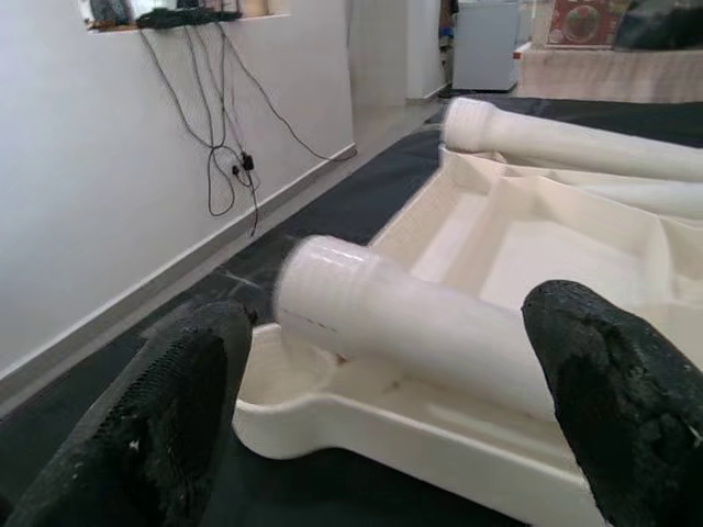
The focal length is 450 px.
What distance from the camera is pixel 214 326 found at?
8.3cm

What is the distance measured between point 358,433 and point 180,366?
0.12 m

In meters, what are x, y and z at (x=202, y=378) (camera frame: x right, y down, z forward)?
(-0.025, 0.019, 0.074)

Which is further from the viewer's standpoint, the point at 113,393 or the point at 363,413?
the point at 363,413

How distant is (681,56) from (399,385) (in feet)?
4.11

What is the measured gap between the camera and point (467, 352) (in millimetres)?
158

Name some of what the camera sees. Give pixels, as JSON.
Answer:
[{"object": "socket", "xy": [291, 384]}]

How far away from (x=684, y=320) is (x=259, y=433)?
200mm

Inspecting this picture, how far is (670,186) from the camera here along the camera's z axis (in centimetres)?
27.9

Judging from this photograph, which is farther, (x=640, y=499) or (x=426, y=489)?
(x=426, y=489)

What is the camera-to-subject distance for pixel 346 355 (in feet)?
0.60

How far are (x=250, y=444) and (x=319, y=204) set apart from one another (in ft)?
0.84

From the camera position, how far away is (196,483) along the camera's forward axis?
7.1 cm

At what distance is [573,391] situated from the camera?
79 mm

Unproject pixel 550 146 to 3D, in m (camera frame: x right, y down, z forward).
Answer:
(0.141, -0.083, 0.318)

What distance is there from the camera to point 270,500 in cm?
18.4

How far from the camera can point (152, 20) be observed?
1.30 metres
